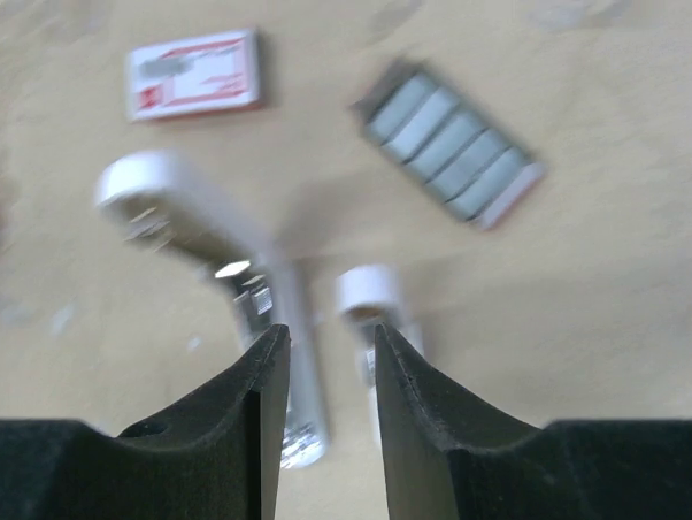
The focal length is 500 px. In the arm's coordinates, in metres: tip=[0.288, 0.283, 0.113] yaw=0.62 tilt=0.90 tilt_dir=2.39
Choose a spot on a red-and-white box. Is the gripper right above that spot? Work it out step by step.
Red-and-white box: pixel (193, 75)
Going straight down, the gripper lands at: (358, 322)
Error right in the image ≈ -0.093 m
Error up in the image ≈ 0.117 m
Image right, in the arm's axes = (cos(yaw), sin(yaw)) = (cos(0.62), sin(0.62)) = (0.814, 0.581)
Image up, in the arm's axes = (-sin(yaw), cos(yaw)) = (-0.581, 0.814)
Move = error right * image right + error up * image up = -0.093 * (0.814, 0.581) + 0.117 * (-0.581, 0.814) = (-0.144, 0.041) m
New position = tip + move = (0.288, 0.283) + (-0.144, 0.041) = (0.144, 0.324) m
Length of the move = sqrt((-0.144)^2 + 0.041^2) = 0.150 m
Lined up (within 0.02 m)? 0.150 >= 0.02, so no
